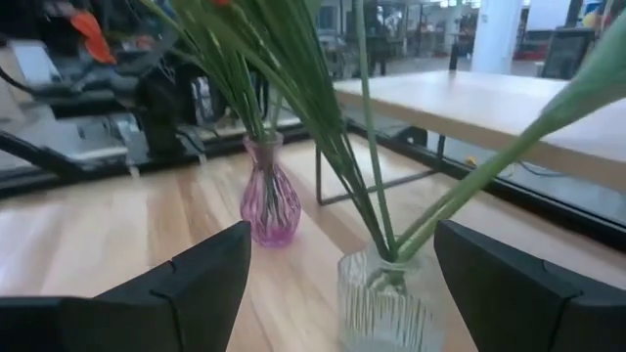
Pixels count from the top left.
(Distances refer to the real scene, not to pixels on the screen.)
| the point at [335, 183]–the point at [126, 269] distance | 27.4 centimetres. |
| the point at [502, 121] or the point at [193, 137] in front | The point at [502, 121]. |
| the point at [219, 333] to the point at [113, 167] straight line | 52.2 centimetres. |
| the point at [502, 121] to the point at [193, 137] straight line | 53.5 centimetres. |
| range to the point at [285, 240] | 32.2 centimetres. |
